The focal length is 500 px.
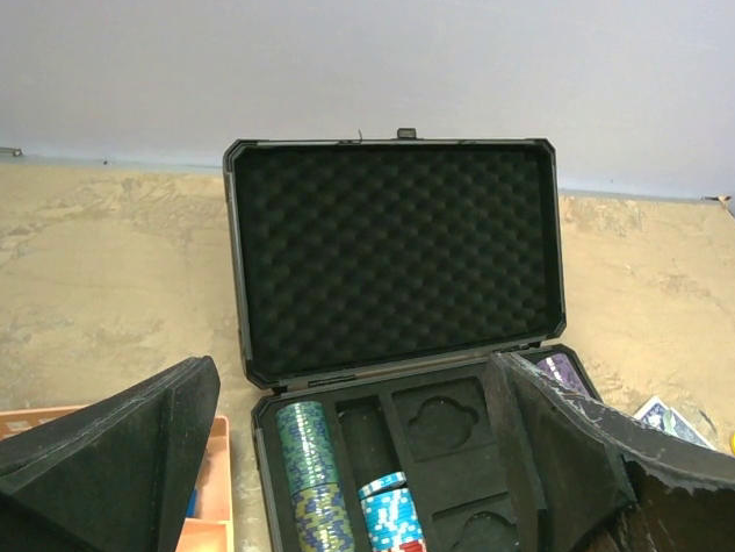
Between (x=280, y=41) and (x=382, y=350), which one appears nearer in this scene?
(x=382, y=350)

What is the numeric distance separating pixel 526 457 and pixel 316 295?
0.347 m

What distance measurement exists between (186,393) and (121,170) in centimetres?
58.3

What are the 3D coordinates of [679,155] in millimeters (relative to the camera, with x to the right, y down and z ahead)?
(504, -195, 789)

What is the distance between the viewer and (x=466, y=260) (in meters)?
0.505

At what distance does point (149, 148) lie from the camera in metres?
0.640

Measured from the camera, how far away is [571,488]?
9.1 cm

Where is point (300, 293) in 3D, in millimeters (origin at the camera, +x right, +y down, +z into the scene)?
(-60, 16, 448)

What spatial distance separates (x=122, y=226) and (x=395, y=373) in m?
0.353

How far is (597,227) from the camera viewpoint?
0.742 m

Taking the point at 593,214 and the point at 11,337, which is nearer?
the point at 11,337

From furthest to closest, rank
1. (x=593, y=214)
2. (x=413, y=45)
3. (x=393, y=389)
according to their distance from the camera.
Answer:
(x=593, y=214)
(x=413, y=45)
(x=393, y=389)

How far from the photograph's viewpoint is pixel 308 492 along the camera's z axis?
366 millimetres

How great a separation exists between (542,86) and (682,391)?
16.49 inches

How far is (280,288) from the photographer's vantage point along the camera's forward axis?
17.40 inches

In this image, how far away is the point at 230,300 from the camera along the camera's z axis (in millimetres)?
533

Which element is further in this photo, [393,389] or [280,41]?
[280,41]

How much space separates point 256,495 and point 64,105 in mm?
488

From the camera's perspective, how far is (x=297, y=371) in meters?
0.442

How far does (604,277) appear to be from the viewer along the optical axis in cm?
67.5

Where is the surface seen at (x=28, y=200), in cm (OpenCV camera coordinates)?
(-38.0, -8.4, 56.4)

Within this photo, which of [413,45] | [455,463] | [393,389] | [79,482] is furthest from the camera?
[413,45]

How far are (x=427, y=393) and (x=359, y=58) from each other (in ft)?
1.281
